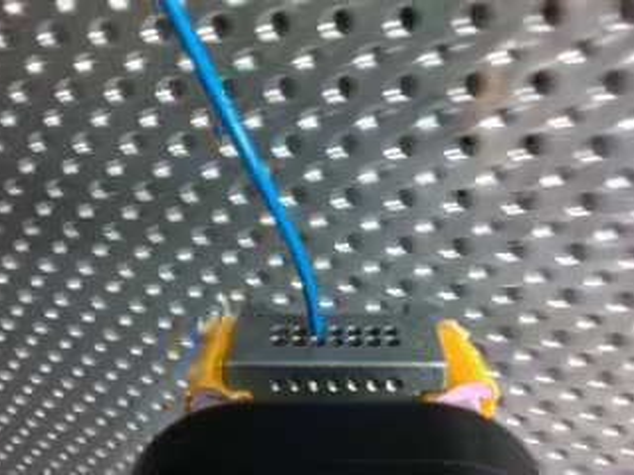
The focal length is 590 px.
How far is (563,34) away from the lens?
171 mm

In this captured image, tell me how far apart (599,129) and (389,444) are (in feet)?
0.47

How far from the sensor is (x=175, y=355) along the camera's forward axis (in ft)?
0.96

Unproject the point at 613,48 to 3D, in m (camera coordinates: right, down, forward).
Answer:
(0.084, -0.053, 0.170)

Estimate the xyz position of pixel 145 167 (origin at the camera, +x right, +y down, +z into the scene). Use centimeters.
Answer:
(-6.6, -2.7, 23.1)

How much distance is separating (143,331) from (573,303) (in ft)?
0.63

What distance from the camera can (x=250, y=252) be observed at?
24.3cm

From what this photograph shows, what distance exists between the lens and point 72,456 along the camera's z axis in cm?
36.8

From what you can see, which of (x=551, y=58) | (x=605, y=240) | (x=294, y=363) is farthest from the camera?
(x=605, y=240)

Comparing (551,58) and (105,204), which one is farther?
(105,204)

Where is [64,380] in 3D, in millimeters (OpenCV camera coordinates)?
(-137, 78, 326)

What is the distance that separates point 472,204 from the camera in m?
0.21

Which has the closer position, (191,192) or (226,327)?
(226,327)

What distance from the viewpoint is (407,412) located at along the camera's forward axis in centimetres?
8.3

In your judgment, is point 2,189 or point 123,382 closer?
point 2,189

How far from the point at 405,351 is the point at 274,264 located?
13.8 centimetres

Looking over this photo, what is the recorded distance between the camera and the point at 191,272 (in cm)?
25.7

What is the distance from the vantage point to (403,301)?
0.784 ft

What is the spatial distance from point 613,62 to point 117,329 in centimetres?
23.9

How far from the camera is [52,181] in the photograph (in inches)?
9.70

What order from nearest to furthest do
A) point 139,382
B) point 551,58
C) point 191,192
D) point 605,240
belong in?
point 551,58 < point 605,240 < point 191,192 < point 139,382

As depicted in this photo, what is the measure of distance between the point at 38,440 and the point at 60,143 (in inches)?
8.72

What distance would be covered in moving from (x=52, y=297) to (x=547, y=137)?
23.0 cm
